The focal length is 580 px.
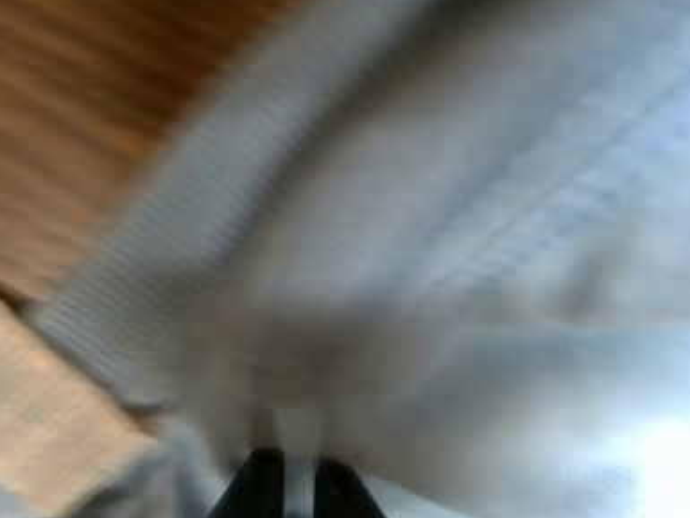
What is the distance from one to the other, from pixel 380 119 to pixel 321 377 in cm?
4.1

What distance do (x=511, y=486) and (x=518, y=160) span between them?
58 millimetres

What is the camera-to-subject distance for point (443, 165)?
79 mm

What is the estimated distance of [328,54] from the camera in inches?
2.77

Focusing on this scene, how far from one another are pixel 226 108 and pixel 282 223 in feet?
0.057

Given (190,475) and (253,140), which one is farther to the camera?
(190,475)

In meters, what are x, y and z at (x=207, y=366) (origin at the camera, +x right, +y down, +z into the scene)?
(-0.021, 0.017, 0.088)

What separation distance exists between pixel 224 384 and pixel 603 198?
61 millimetres

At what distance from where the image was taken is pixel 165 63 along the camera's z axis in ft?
0.221

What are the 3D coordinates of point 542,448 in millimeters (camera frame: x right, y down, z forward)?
(33, 32, 100)

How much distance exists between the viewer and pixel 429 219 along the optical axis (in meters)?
0.081

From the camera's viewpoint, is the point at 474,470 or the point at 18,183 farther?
the point at 474,470

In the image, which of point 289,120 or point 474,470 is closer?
point 289,120

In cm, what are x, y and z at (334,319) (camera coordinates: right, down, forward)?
(-0.2, 0.9, 8.7)

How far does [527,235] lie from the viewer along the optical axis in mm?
84

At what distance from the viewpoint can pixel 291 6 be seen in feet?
0.218

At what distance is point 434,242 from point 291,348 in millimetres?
27

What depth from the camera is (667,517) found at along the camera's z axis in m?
0.109

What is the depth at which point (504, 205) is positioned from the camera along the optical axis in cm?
8.2

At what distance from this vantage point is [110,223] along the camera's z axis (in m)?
0.075

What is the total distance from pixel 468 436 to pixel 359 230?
4.2 cm
